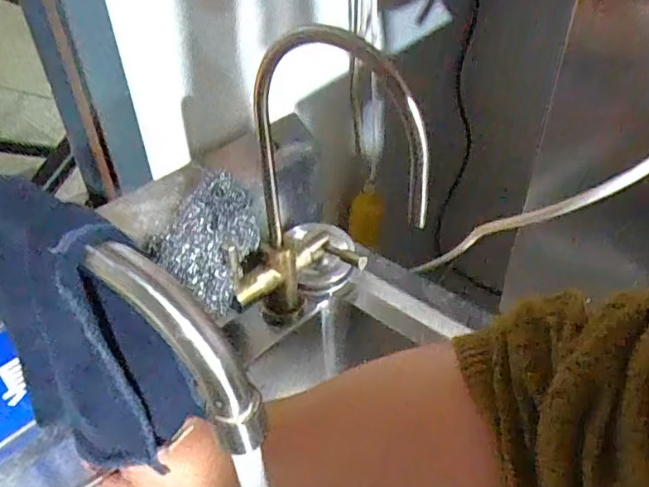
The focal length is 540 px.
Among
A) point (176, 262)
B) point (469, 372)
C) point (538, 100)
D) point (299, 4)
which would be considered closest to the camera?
point (469, 372)

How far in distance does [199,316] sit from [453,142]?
0.80 meters

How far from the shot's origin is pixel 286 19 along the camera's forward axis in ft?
1.74

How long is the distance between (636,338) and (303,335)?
1.337ft

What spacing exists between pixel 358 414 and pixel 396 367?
41 millimetres

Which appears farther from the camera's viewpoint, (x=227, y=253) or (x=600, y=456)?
(x=227, y=253)

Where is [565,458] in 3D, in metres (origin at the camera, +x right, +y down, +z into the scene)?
(0.098, 0.087, 0.219)

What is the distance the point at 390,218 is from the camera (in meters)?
0.73

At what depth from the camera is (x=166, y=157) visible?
529mm

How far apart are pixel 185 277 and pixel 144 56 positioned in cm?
19.9

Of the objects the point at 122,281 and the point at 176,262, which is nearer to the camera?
the point at 122,281

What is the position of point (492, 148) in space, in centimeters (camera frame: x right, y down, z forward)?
(27.0, -15.2, 86.9)

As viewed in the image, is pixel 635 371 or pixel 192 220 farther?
pixel 192 220

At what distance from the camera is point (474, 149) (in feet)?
2.88

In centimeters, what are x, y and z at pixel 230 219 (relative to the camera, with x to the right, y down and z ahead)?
(-8.1, -2.0, 46.6)

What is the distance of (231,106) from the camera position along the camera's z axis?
0.52 meters

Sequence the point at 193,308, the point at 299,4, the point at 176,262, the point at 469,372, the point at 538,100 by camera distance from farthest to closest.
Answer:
the point at 538,100 > the point at 299,4 > the point at 176,262 > the point at 469,372 > the point at 193,308

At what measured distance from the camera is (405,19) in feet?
2.44

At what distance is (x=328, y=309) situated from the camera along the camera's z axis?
56.3 centimetres

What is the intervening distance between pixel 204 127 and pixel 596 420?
0.41 meters

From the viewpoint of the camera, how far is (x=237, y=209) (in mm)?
473

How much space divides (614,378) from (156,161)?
0.45 meters

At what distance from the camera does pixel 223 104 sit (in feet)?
1.70
